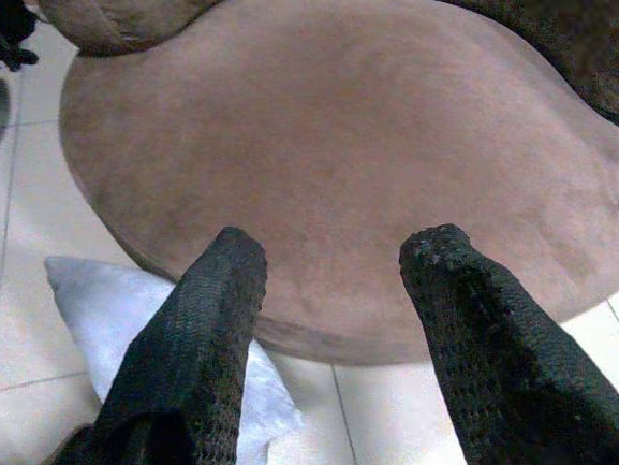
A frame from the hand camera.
From where the picture was taken, pixel (114, 104) is about 51.1 centimetres away.
As the crow flies, pixel (303, 72) to pixel (114, 104) is 23.4 centimetres.
Pixel (294, 91) sits 50.5 centimetres from the camera.
The camera is separated from pixel (296, 266) by 42.7 centimetres.
Depth-wise, of pixel (465, 60) and pixel (32, 174), the nearer is pixel (465, 60).
The distance between the lens and pixel (303, 72) is 52.4 centimetres.
The distance between the lens and pixel (98, 353) is 41.8 centimetres.
